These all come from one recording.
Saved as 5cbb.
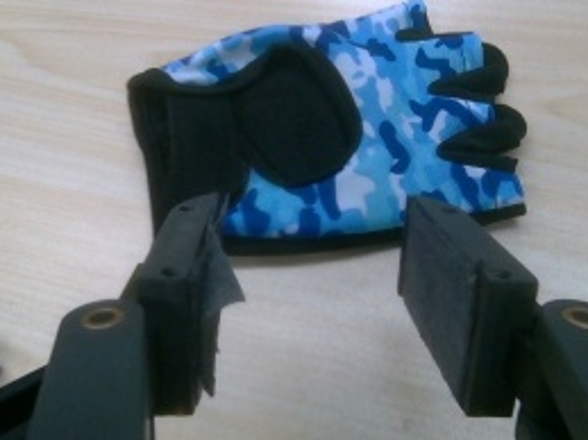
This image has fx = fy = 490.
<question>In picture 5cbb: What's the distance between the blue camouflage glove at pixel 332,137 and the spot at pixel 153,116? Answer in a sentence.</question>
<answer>Measured point to point, the blue camouflage glove at pixel 332,137 and the spot at pixel 153,116 are 6.0 centimeters apart.</answer>
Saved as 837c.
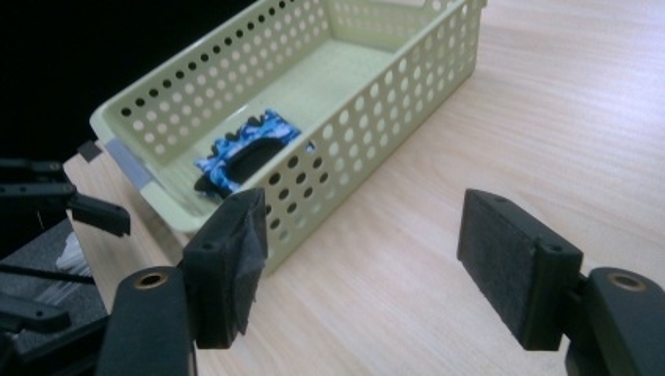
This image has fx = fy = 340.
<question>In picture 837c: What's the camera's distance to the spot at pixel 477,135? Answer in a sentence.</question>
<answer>The camera sees the spot at pixel 477,135 at a depth of 26.7 centimeters.</answer>
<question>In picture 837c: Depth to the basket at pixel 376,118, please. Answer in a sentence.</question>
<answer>The basket at pixel 376,118 has a depth from the camera of 23.9 centimeters.</answer>
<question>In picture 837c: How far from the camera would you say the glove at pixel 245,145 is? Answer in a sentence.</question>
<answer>The estimated depth of the glove at pixel 245,145 from the camera is 30.0 centimeters.</answer>
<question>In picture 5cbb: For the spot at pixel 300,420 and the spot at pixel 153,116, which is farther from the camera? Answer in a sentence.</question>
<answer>In terms of distance to the camera, between the spot at pixel 300,420 and the spot at pixel 153,116 the larger belongs to the spot at pixel 153,116.</answer>
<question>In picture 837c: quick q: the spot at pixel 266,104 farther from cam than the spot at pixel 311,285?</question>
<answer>yep</answer>
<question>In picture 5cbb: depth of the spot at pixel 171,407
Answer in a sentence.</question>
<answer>The spot at pixel 171,407 sits 7.6 centimeters from the camera.</answer>
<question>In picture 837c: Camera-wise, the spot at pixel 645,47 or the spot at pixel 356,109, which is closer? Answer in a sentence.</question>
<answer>In the comparison between the spot at pixel 645,47 and the spot at pixel 356,109, the closer to the camera is the spot at pixel 356,109.</answer>
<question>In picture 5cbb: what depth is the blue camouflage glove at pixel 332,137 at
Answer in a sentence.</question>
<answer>The distance between the lens and the blue camouflage glove at pixel 332,137 is 15.6 centimeters.</answer>
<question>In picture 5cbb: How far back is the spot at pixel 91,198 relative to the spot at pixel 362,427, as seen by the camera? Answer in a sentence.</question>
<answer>The extra depth of the spot at pixel 91,198 over the spot at pixel 362,427 is 3.9 centimeters.</answer>
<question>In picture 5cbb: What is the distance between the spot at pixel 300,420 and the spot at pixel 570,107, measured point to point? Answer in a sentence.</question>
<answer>A straight line from the spot at pixel 300,420 to the spot at pixel 570,107 would be 13.2 centimeters long.</answer>
